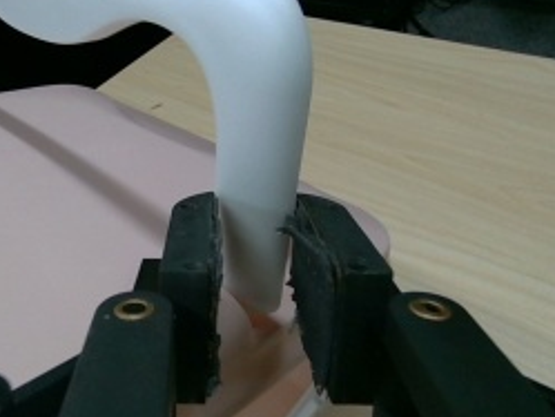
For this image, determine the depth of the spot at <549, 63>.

The camera is separated from the spot at <549, 63> by 460 mm.

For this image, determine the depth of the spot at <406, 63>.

The camera is separated from the spot at <406, 63> by 497 mm.

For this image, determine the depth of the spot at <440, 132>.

The camera is separated from the spot at <440, 132> by 422 mm.

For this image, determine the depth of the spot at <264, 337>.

The camera is separated from the spot at <264, 337> by 107 mm.

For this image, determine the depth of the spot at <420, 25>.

The camera is separated from the spot at <420, 25> by 1692 mm.

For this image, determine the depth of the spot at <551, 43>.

The camera is separated from the spot at <551, 43> by 1512 mm.

